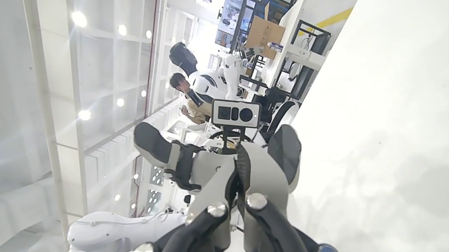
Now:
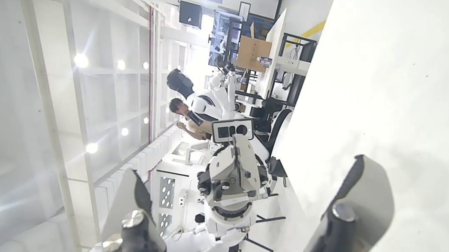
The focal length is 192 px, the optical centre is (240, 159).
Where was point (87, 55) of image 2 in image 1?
[85, 13]
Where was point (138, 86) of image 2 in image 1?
[139, 56]
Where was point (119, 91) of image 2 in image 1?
[117, 58]
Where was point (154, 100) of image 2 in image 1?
[154, 72]
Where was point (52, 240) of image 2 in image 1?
[37, 204]
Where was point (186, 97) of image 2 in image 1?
[188, 74]
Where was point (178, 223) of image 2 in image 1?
[167, 201]
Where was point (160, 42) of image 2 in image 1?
[167, 10]
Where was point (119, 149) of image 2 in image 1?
[113, 119]
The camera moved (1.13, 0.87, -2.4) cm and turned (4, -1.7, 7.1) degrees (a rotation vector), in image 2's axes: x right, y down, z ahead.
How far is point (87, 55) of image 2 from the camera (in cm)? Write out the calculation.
Match in image 1: (85, 13)
Lens distortion: too large to triangulate
Depth ~ 361.0 cm
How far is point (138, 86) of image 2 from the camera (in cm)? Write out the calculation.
Match in image 1: (139, 56)
Lens distortion: small
Corrected for the turn = (139, 56) rotated by (-4, 1.7, -7.1) degrees = (139, 86)
Parallax in x = 139 - 138 = 1 px, too small to triangulate
Depth ~ 494.1 cm
